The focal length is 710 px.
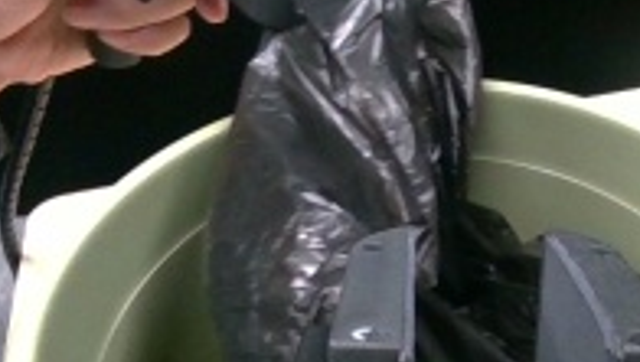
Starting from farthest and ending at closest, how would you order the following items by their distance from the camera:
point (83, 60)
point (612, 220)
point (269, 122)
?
point (83, 60) > point (612, 220) > point (269, 122)

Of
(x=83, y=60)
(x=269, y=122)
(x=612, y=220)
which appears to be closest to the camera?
(x=269, y=122)

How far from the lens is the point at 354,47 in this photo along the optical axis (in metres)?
0.219

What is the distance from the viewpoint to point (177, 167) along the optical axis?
254 millimetres

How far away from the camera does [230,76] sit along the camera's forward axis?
129.2cm

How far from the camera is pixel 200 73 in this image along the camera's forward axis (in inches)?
50.34

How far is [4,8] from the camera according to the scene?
30.8 centimetres

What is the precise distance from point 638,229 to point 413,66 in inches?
4.07

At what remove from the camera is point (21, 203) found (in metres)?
1.383

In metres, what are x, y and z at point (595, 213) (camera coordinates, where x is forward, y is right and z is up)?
(0.261, 0.105, -0.012)

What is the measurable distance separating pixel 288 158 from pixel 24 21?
0.574 feet

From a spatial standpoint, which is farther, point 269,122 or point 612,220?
point 612,220

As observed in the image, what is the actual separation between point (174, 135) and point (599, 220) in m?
1.148

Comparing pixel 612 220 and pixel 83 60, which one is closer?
pixel 612 220

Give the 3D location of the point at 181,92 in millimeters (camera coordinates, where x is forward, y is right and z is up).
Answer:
(1295, -238, 152)

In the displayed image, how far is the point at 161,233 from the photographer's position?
0.253 m

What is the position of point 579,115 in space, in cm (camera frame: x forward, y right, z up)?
(25.3, 9.5, 2.4)

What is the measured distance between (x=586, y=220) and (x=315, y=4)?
130 millimetres

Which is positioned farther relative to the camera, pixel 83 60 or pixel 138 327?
pixel 83 60

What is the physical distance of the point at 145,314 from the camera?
0.248 m

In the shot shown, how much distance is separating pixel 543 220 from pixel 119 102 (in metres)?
1.108

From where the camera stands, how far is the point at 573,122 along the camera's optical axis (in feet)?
0.838

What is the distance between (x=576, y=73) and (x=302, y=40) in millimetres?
1305
